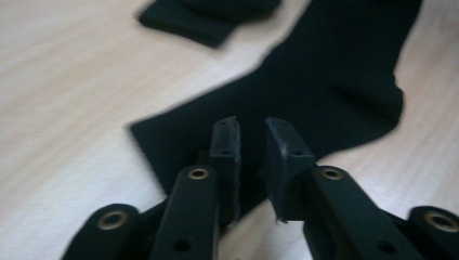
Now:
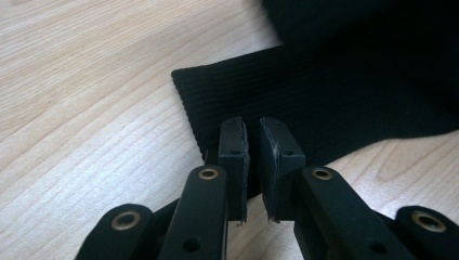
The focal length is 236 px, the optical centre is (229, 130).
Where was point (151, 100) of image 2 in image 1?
[90, 150]
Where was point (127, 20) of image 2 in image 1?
[65, 72]
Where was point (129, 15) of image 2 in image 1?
[67, 68]
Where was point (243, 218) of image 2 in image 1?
on the gripper
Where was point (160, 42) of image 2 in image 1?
[99, 91]
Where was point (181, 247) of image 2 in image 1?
on the gripper
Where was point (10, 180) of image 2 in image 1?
out of view
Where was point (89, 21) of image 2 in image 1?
[27, 77]
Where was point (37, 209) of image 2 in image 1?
out of view
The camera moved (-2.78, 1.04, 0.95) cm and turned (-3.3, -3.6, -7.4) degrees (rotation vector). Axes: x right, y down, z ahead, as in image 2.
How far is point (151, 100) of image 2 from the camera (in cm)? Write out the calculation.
In image 1: (90, 150)
Lens distortion: small
Corrected for the turn = (90, 150) rotated by (3.3, 3.6, 7.4) degrees = (109, 119)
Shift in x = 109 - 151 = -42 px
Pixels from centre = 109 - 229 = -120 px
Depth = (focal length * move right - pixels from centre * move ahead) / shift = (236 * (-2.78) - (-120) * 0.95) / (-42) = (-656.08 - (-114)) / (-42) = -542.08 / (-42) = 12.9 cm
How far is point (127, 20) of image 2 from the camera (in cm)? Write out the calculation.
In image 1: (65, 72)
Lens distortion: small
Corrected for the turn = (65, 72) rotated by (3.3, 3.6, 7.4) degrees = (93, 41)
Shift in x = 93 - 127 = -34 px
Pixels from centre = 93 - 229 = -136 px
Depth = (focal length * move right - pixels from centre * move ahead) / shift = (236 * (-2.78) - (-136) * 0.95) / (-34) = (-656.08 - (-129.2)) / (-34) = -526.88 / (-34) = 15.5 cm
